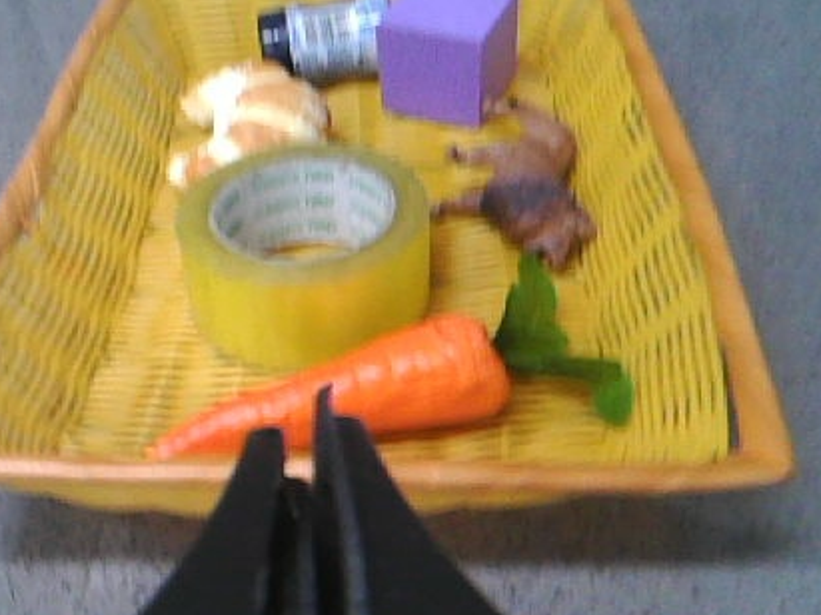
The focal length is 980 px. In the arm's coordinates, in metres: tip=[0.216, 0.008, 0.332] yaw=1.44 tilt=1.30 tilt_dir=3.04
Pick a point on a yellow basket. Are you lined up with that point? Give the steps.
Yellow basket: pixel (14, 298)
Spot straight below the gripper: below the picture
Error right in the picture ~ -0.132 m
Error up in the picture ~ 0.232 m
Picture right, in the arm's axes = (cos(yaw), sin(yaw)) = (cos(1.44), sin(1.44)) = (0.130, 0.991)
Picture up, in the arm's axes = (-sin(yaw), cos(yaw)) = (-0.991, 0.130)
Move = error right * picture right + error up * picture up = -0.132 * (0.130, 0.991) + 0.232 * (-0.991, 0.130) = (-0.247, -0.101) m
New position = tip + move = (0.216, 0.008) + (-0.247, -0.101) = (-0.031, -0.093) m
Distance to move = sqrt((-0.247)**2 + (-0.101)**2) = 0.267 m
Lined up (within 0.02 m)? 0.267 >= 0.02, so no
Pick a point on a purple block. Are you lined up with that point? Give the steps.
Purple block: pixel (448, 44)
Spot straight below the gripper: below the picture
Error right in the picture ~ 0.064 m
Error up in the picture ~ 0.390 m
Picture right, in the arm's axes = (cos(yaw), sin(yaw)) = (cos(1.44), sin(1.44)) = (0.130, 0.991)
Picture up, in the arm's axes = (-sin(yaw), cos(yaw)) = (-0.991, 0.130)
Move = error right * picture right + error up * picture up = 0.064 * (0.130, 0.991) + 0.390 * (-0.991, 0.130) = (-0.378, 0.114) m
New position = tip + move = (0.216, 0.008) + (-0.378, 0.114) = (-0.162, 0.122) m
Distance to move = sqrt((-0.378)**2 + 0.114**2) = 0.395 m
Lined up (within 0.02 m)? 0.395 >= 0.02, so no
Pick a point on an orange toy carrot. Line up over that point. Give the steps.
Orange toy carrot: pixel (356, 390)
Spot straight below the gripper: below the picture
Error right in the picture ~ 0.003 m
Error up in the picture ~ 0.181 m
Picture right, in the arm's axes = (cos(yaw), sin(yaw)) = (cos(1.44), sin(1.44)) = (0.130, 0.991)
Picture up, in the arm's axes = (-sin(yaw), cos(yaw)) = (-0.991, 0.130)
Move = error right * picture right + error up * picture up = 0.003 * (0.130, 0.991) + 0.181 * (-0.991, 0.130) = (-0.179, 0.027) m
New position = tip + move = (0.216, 0.008) + (-0.179, 0.027) = (0.037, 0.035) m
Distance to move = sqrt((-0.179)**2 + 0.027**2) = 0.181 m
Already lined up (within 0.02 m)? 0.181 >= 0.02, so no
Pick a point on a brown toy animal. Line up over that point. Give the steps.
Brown toy animal: pixel (528, 184)
Spot straight below the gripper: below the picture
Error right in the picture ~ 0.089 m
Error up in the picture ~ 0.303 m
Picture right, in the arm's axes = (cos(yaw), sin(yaw)) = (cos(1.44), sin(1.44)) = (0.130, 0.991)
Picture up, in the arm's axes = (-sin(yaw), cos(yaw)) = (-0.991, 0.130)
Move = error right * picture right + error up * picture up = 0.089 * (0.130, 0.991) + 0.303 * (-0.991, 0.130) = (-0.289, 0.128) m
New position = tip + move = (0.216, 0.008) + (-0.289, 0.128) = (-0.073, 0.136) m
Distance to move = sqrt((-0.289)**2 + 0.128**2) = 0.316 m
Already lined up (within 0.02 m)? 0.316 >= 0.02, so no
